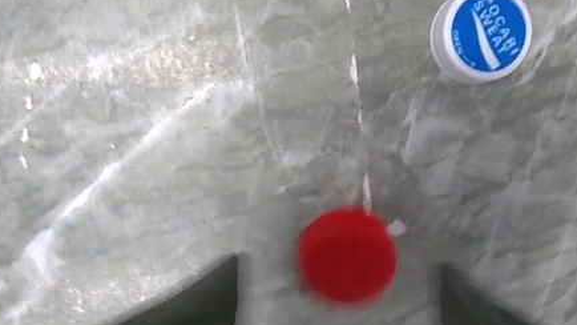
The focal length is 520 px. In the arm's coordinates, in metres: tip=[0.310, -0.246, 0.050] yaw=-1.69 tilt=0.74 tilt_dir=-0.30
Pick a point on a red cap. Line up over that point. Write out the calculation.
Red cap: at (346, 248)
Where the gripper would land: (333, 253)
Offset right in the image ≈ 0.004 m
Offset up in the image ≈ 0.002 m
Image right, in the arm's axes = (cos(yaw), sin(yaw)) = (cos(-1.69), sin(-1.69)) = (-0.119, -0.993)
Image up, in the arm's axes = (-sin(yaw), cos(yaw)) = (0.993, -0.119)
Move = offset right · image right + offset up · image up = 0.004 · (-0.119, -0.993) + 0.002 · (0.993, -0.119) = (0.002, -0.004) m
Goal = tip + move = (0.310, -0.246) + (0.002, -0.004) = (0.312, -0.250) m
Distance to move = √(0.002² + (-0.004)²) = 0.004 m
Lined up before the move (within 0.02 m)? 0.004 < 0.02, so yes
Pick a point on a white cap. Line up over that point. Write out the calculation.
White cap: at (483, 25)
Where the gripper would land: (333, 253)
Offset right in the image ≈ 0.046 m
Offset up in the image ≈ 0.072 m
Image right, in the arm's axes = (cos(yaw), sin(yaw)) = (cos(-1.69), sin(-1.69)) = (-0.119, -0.993)
Image up, in the arm's axes = (-sin(yaw), cos(yaw)) = (0.993, -0.119)
Move = offset right · image right + offset up · image up = 0.046 · (-0.119, -0.993) + 0.072 · (0.993, -0.119) = (0.066, -0.054) m
Goal = tip + move = (0.310, -0.246) + (0.066, -0.054) = (0.376, -0.300) m
Distance to move = √(0.066² + (-0.054)²) = 0.085 m
Lined up before the move (within 0.02 m)? 0.085 ≥ 0.02, so no
